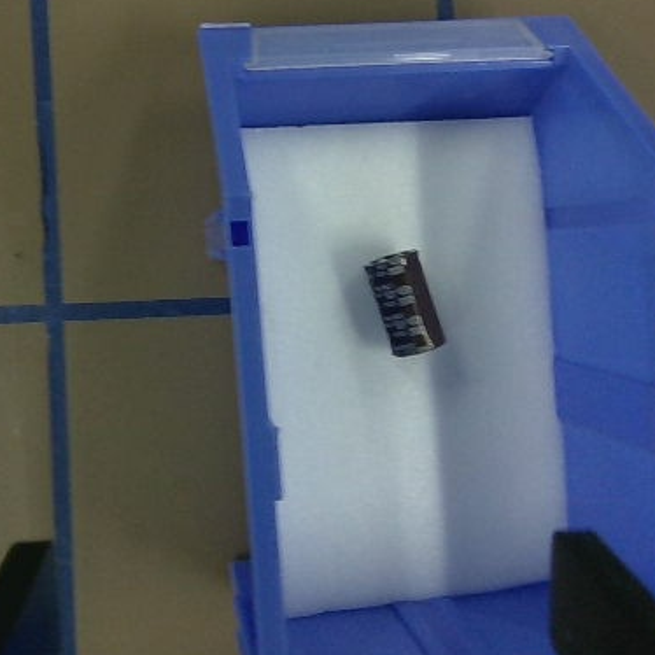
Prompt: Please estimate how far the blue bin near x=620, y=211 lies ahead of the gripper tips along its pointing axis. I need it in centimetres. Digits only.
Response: 25

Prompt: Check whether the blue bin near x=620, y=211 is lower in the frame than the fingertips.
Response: no

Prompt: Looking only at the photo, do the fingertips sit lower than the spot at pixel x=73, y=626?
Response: no

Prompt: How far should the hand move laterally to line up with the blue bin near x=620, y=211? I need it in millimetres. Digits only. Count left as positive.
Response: -179

